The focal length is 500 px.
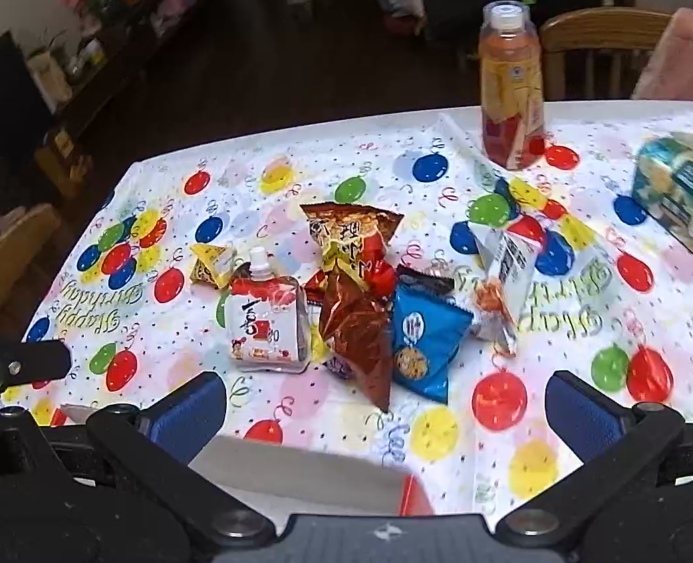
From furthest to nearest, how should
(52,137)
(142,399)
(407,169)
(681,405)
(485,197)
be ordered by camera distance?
(52,137) > (407,169) > (485,197) > (142,399) > (681,405)

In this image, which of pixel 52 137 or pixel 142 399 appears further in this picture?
pixel 52 137

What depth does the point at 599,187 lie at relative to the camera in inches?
18.87

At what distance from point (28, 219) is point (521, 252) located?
2.553 feet

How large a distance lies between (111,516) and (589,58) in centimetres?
96.2

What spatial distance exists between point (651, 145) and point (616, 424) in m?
0.428

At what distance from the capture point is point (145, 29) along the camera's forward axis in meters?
2.941

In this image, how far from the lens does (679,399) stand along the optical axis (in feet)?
1.033

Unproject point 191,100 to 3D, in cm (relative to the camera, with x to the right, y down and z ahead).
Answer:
(-86.7, -98.6, 252.7)

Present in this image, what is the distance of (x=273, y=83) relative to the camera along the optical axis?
2.390 m

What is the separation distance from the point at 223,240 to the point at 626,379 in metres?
0.450

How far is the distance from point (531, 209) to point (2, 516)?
488 millimetres

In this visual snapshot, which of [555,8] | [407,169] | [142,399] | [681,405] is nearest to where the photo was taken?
[681,405]

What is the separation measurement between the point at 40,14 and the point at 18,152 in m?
1.100

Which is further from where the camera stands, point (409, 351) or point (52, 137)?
point (52, 137)

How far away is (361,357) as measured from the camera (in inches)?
14.37

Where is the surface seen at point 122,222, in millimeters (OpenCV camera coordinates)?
(-321, -81, 658)

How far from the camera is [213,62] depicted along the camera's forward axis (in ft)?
9.221

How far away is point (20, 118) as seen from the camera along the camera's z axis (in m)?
1.951

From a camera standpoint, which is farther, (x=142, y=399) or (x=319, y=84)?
(x=319, y=84)

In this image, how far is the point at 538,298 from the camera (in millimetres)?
416

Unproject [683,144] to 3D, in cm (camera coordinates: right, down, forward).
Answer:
(31.8, -12.8, 38.1)

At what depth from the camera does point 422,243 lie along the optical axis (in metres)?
0.494
